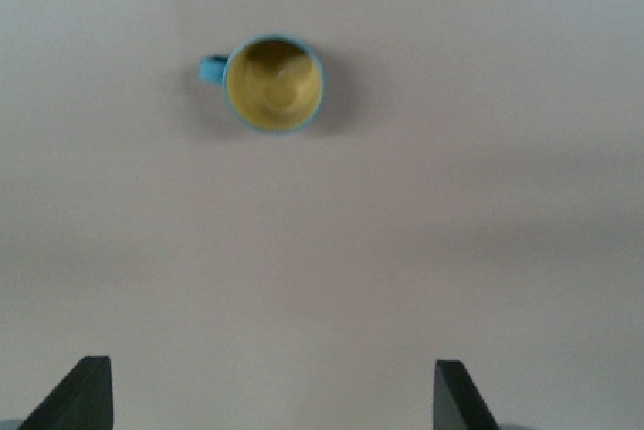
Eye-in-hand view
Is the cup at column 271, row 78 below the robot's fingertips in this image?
No

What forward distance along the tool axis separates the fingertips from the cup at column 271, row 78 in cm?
39.0 cm

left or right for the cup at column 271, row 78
Left

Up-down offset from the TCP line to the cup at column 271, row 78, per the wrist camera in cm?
Up: 10.7 cm

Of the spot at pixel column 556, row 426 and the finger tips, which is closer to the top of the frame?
The finger tips

